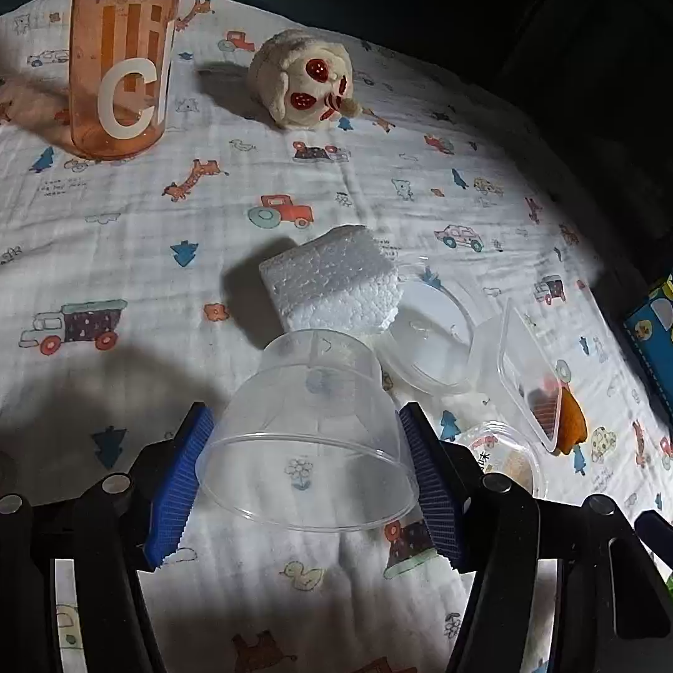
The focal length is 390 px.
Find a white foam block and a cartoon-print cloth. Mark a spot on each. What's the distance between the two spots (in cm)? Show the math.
White foam block: pixel (336, 280), depth ≈ 18.5 cm
Cartoon-print cloth: pixel (17, 314), depth ≈ 15.8 cm
Offset across the image ≈ 16.4 cm
Depth offset = 18.5 - 15.8 = 2.7 cm
Straight-line distance = sqrt(offset across the image^2 + depth offset^2) = sqrt(16.4^2 + 2.7^2) = 16.6 cm
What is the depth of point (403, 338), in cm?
22.3
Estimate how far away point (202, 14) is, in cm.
32.6
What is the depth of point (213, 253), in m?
0.216
